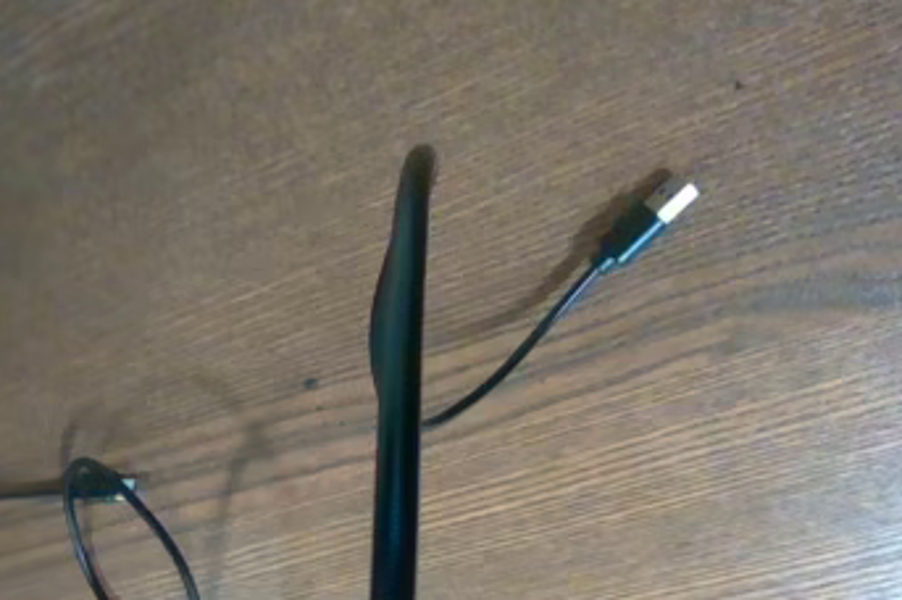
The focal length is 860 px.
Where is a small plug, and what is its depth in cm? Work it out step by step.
Location: (648, 219)
Edges: (602, 264), (680, 185)
Span in the image = √((680 − 602)² + (264 − 185)²) = 111 px
Physical span ≈ 3.2 cm
Distance = focal length × physical span ÷ span in the image = 860 × 3.2 ÷ 111 = 24.8 cm
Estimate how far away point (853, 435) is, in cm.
25.0
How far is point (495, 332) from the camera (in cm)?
27.5
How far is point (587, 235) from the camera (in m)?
0.262
